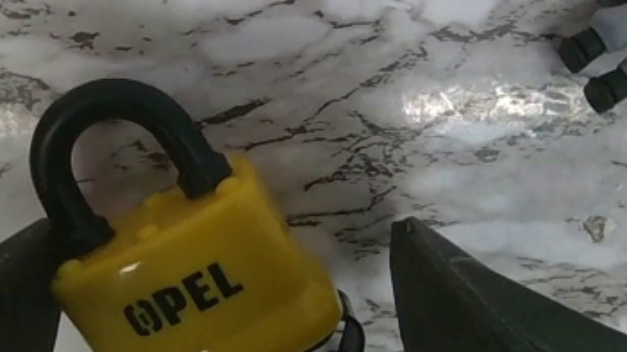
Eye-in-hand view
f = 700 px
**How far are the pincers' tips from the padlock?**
0.02 m.

